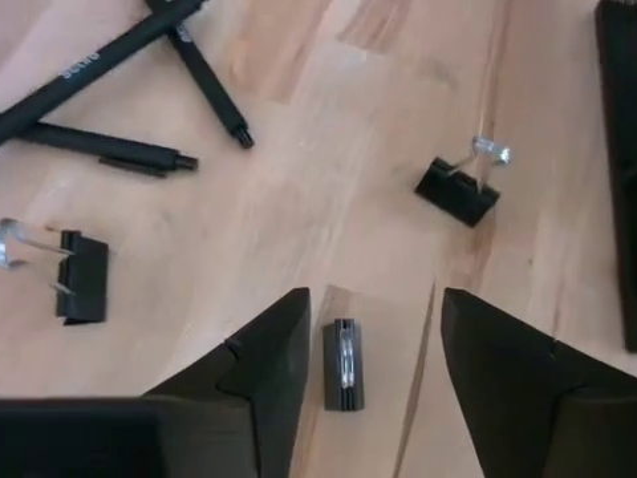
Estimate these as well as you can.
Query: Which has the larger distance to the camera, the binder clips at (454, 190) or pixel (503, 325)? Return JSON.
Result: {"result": "binder clips at (454, 190)"}
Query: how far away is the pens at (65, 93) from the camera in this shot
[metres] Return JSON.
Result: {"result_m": 0.190}
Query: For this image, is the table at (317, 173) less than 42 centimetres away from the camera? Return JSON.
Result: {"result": true}
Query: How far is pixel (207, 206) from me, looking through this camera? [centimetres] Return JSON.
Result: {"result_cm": 19.1}
